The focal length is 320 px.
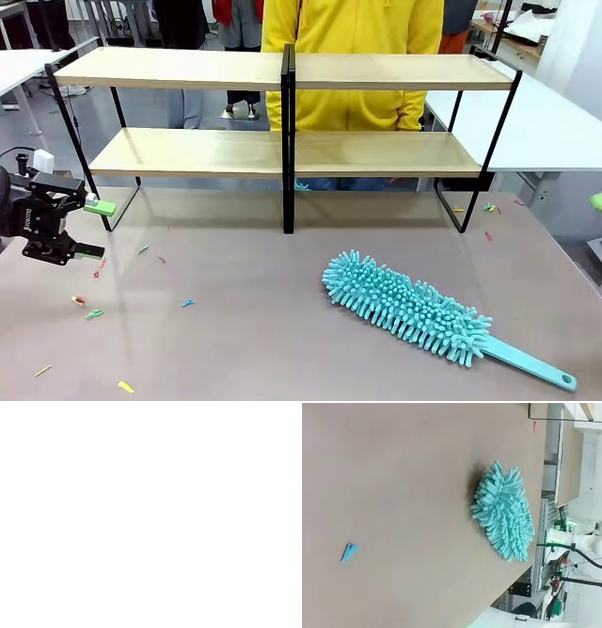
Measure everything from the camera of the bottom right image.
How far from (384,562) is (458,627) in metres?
0.25

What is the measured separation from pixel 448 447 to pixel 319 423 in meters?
0.22

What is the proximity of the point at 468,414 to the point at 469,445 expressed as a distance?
0.05 meters

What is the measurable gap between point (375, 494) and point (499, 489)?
9.80 inches

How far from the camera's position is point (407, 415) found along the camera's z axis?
356 millimetres

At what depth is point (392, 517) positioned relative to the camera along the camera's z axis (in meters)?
0.35

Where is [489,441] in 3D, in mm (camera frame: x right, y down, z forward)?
(66, -133, 569)

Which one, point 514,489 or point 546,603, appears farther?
point 546,603

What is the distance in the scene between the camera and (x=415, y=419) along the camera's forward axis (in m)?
0.37

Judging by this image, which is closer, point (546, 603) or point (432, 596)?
point (432, 596)

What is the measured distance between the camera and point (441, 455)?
0.43 meters

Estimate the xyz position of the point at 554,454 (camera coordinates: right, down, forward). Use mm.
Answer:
(586, -367, 1805)

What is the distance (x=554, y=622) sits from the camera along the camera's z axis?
2.785ft

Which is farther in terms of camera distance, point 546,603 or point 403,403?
point 546,603

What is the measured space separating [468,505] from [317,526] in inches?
11.57

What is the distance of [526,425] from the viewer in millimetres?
758

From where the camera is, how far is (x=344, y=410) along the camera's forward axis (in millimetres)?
273

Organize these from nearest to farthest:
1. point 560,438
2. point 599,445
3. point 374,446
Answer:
point 374,446
point 560,438
point 599,445

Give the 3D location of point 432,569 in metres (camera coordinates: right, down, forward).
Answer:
(-0.028, 0.073, 0.434)

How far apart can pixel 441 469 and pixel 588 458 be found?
2403 millimetres

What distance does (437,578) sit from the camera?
450mm

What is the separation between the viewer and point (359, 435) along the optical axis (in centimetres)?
29.4

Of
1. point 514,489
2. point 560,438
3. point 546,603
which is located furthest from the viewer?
point 546,603
